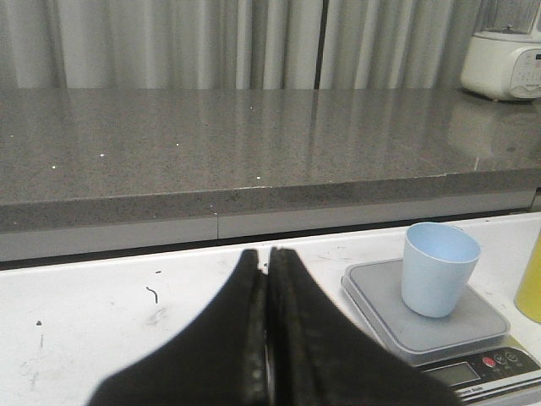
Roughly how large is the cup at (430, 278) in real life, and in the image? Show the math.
Physical size ≈ 10.3 cm
Edges: (419, 313), (449, 225)
Size in the image = sqrt((449 - 419)^2 + (313 - 225)^2) = 93 px
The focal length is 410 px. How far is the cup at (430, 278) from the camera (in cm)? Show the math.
Distance = focal length * physical size / size in the image = 410 * 10.3 / 93 = 45.4 cm
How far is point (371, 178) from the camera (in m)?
0.648
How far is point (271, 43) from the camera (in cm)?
117.2
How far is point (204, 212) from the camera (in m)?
0.597
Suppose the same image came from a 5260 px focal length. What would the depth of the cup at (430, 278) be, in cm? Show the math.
Distance = focal length * physical size / size in the image = 5260 * 10.3 / 93 = 582.6 cm
